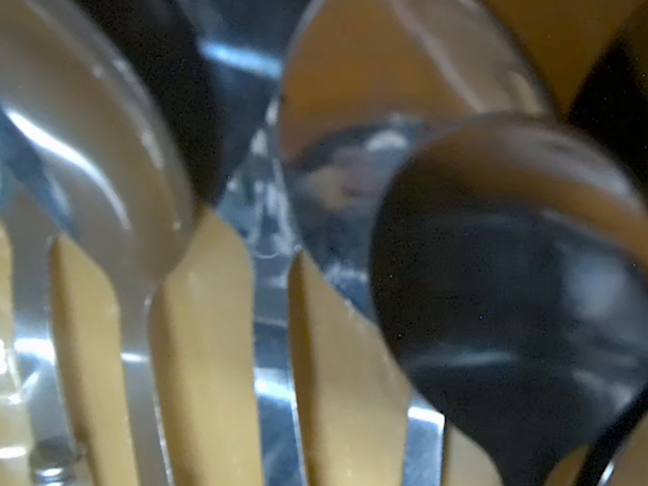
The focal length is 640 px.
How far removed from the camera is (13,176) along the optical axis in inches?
4.02

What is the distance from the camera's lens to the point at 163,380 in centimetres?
12.4

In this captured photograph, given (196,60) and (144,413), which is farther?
(144,413)

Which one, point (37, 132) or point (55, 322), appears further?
point (55, 322)

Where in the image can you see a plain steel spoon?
(521,246)

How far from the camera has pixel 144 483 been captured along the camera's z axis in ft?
0.444

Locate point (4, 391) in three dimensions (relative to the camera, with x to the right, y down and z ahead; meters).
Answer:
(-0.054, 0.025, 0.138)

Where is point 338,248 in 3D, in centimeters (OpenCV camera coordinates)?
(0.3, 0.1, 8.3)

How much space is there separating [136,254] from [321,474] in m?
0.046

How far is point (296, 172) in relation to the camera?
0.080 meters

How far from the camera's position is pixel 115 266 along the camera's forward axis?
109 mm

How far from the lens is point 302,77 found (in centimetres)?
7.6

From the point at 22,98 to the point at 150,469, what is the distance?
6.9cm

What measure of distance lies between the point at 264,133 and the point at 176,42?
1.4cm

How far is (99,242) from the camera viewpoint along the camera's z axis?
4.15 inches

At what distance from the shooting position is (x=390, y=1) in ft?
0.223

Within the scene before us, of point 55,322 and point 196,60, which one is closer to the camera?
point 196,60
